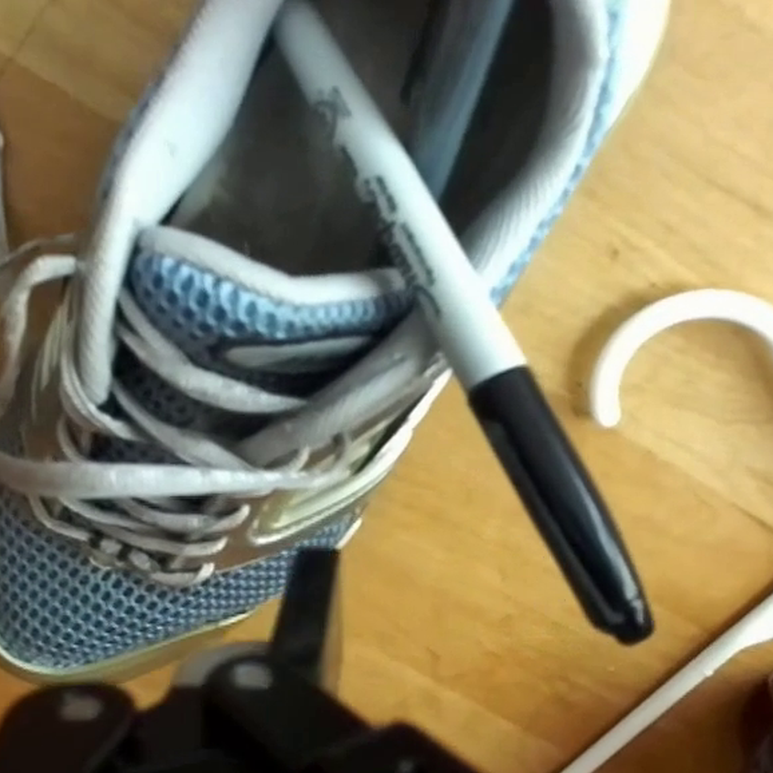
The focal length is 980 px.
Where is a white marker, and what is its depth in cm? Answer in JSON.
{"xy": [408, 228], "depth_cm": 17.3}
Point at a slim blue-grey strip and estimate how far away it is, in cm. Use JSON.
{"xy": [462, 94], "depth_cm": 16.8}
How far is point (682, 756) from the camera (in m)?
0.343
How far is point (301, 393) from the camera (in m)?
0.196
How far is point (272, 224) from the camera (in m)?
0.193
